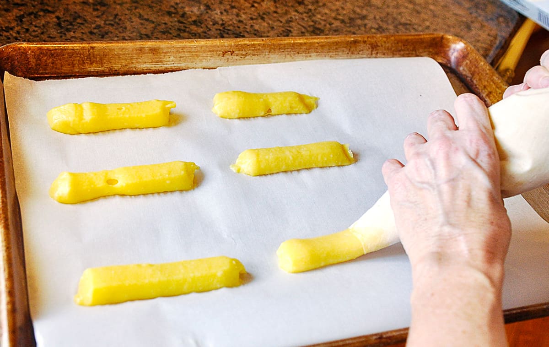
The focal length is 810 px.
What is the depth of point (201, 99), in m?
0.707
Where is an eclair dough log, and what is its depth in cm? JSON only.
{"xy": [156, 280], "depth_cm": 55.7}
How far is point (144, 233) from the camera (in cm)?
59.3
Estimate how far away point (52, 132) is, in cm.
64.5
